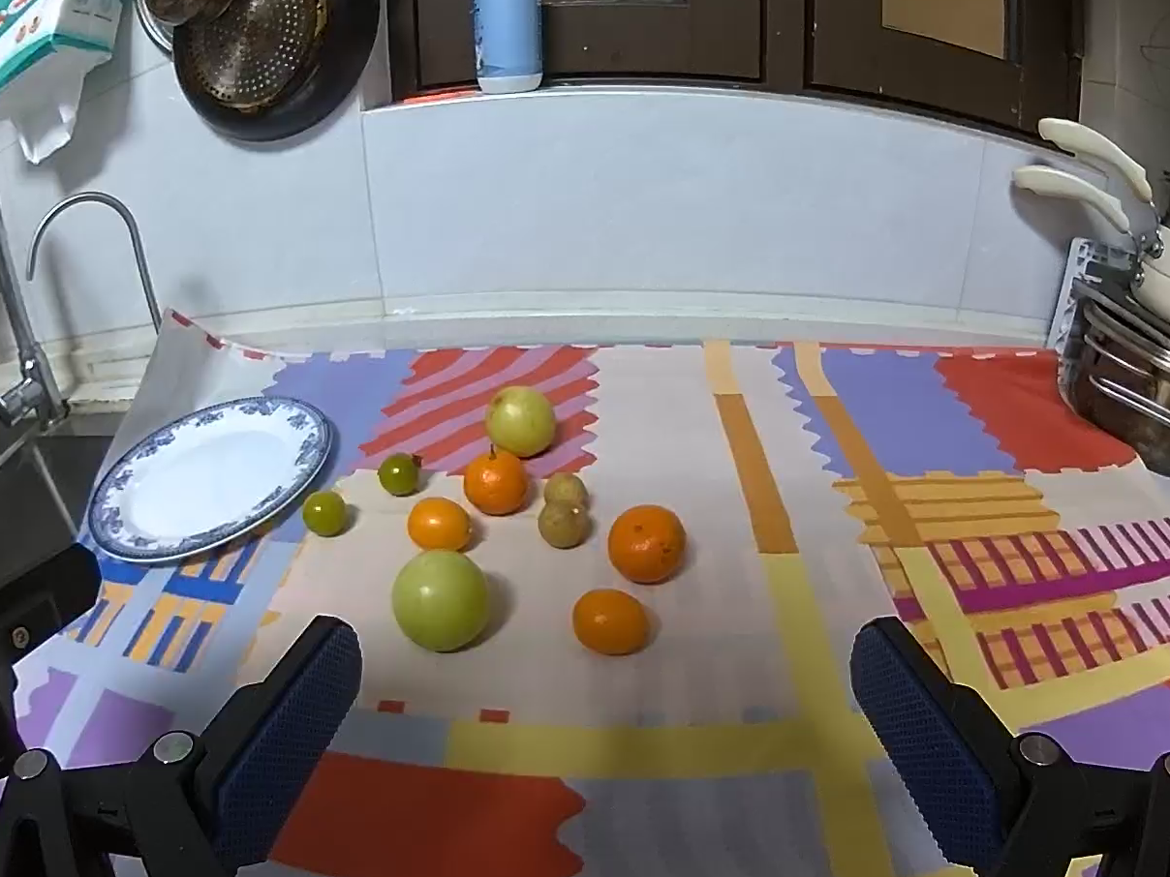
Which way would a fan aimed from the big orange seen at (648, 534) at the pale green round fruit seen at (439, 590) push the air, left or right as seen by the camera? left
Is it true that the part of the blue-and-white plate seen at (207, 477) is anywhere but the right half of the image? yes
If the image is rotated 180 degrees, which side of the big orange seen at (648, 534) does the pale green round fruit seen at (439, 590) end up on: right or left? right
